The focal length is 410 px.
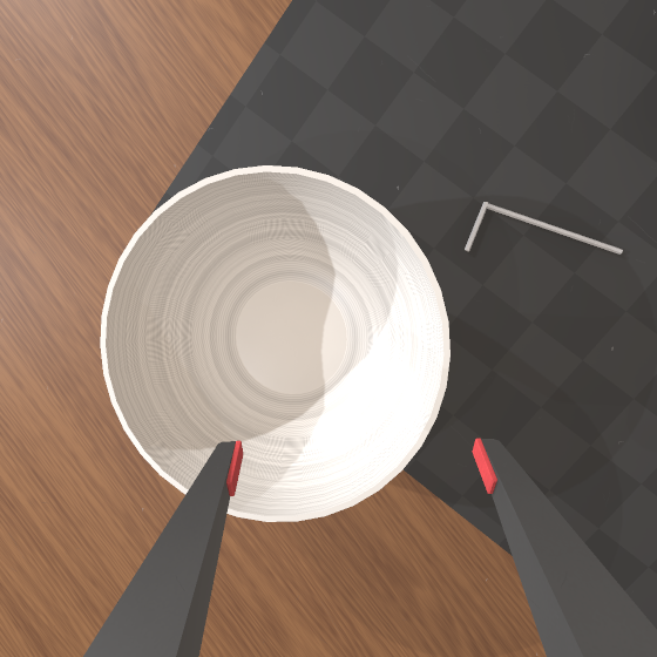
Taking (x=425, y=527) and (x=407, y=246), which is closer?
(x=407, y=246)

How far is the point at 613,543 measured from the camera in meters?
0.247

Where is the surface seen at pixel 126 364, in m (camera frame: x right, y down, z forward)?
(-0.111, 0.020, 0.224)

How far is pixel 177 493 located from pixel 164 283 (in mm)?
146

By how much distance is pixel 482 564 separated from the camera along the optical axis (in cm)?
25.8

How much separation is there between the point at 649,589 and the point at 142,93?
1.437 ft

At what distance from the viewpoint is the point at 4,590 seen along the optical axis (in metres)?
0.304

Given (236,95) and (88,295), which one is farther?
(88,295)

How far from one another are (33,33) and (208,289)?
0.207 m

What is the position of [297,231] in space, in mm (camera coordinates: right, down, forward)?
(-18, -56, 237)

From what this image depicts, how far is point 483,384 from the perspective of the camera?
249 mm

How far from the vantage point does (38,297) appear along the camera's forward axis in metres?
0.282

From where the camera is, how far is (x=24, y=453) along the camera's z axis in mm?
293

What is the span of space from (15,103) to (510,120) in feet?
1.040

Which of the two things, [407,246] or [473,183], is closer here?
[407,246]

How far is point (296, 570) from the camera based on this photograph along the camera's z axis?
27.4 cm

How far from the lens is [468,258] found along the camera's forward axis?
0.244 metres
